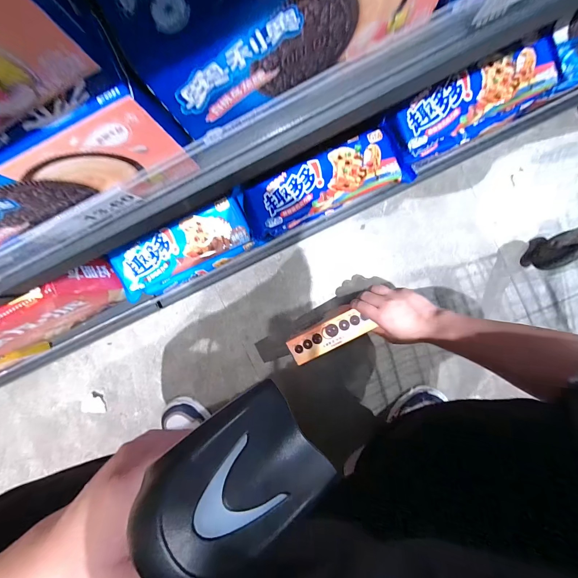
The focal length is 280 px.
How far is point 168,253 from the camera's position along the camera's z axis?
16.26 inches

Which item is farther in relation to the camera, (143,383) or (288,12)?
(143,383)

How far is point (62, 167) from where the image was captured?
0.179 metres

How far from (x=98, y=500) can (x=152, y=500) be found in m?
0.052

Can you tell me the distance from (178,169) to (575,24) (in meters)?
0.514

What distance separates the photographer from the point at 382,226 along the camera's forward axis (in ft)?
2.057

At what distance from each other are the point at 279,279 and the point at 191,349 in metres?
0.269

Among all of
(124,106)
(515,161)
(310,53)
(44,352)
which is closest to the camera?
(124,106)

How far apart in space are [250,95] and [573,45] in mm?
464

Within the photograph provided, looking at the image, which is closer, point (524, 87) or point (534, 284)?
point (524, 87)

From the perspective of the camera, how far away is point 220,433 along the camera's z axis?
145mm

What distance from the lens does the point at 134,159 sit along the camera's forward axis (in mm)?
201

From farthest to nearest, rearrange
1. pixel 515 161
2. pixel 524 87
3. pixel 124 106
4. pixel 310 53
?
pixel 515 161 > pixel 524 87 > pixel 310 53 > pixel 124 106

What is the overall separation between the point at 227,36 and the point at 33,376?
35.05 inches

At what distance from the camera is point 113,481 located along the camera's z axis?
16.3 centimetres

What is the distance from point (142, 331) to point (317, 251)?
45.3 centimetres

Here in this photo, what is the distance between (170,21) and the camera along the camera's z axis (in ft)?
0.489

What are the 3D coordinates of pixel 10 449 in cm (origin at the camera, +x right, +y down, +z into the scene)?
(-71.6, 41.2, 73.2)

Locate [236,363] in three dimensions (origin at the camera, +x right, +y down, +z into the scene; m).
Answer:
(-0.123, 0.173, 0.664)

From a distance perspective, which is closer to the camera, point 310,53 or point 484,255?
point 310,53

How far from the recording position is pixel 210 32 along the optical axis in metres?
0.155

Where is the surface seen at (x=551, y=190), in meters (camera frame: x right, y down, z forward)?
(0.553, -0.208, 0.597)

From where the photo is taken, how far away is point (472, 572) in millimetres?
180
